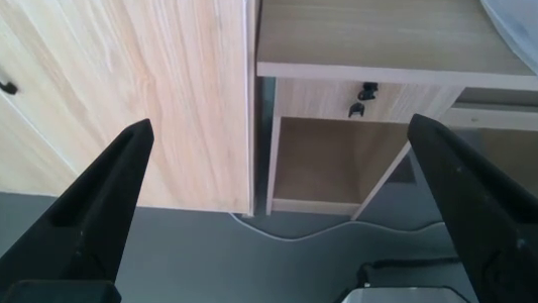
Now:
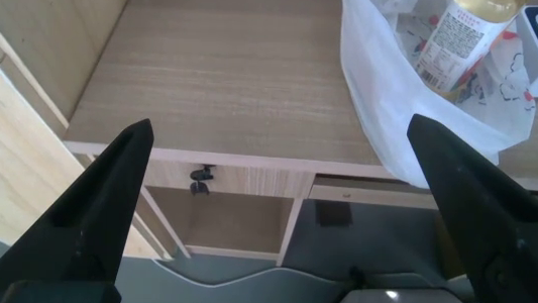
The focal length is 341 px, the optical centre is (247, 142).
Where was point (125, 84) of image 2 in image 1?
[294, 19]
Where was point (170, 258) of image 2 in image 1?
[251, 214]
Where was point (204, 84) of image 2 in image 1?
[362, 19]
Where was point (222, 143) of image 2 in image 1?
[396, 61]
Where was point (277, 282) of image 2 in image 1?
[352, 234]
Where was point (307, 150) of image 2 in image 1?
[469, 66]
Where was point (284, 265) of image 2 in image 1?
[359, 218]
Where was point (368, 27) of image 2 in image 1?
out of view
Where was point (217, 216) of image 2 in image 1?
[298, 173]
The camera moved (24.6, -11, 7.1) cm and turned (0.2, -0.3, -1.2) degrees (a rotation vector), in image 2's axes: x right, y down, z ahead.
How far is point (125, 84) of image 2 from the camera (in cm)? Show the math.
In image 1: (294, 19)
Lens distortion: small
With the camera's turn undone = (294, 19) rotated by (-0.2, 0.3, 1.2) degrees = (298, 21)
Disparity in x = 298 − 125 = 173 px
Pixels from centre = 298 − 247 = 51 px
Depth = (focal length × move right − pixels from centre × move ahead) / disparity = (341 × 24.6 − 51 × 7.1) / 173 = (8388.6 − 362.1) / 173 = 8026.5 / 173 = 46.4 cm
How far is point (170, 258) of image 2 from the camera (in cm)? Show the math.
In image 1: (251, 214)
Lens distortion: small
With the camera's turn undone = (251, 214) rotated by (-0.2, 0.3, 1.2) degrees = (251, 215)
Disparity in x = 251 − 170 = 81 px
Pixels from centre = 251 − 247 = 4 px
Depth = (focal length × move right − pixels from centre × move ahead) / disparity = (341 × 24.6 − 4 × 7.1) / 81 = (8388.6 − 28.4) / 81 = 8360.2 / 81 = 103.2 cm
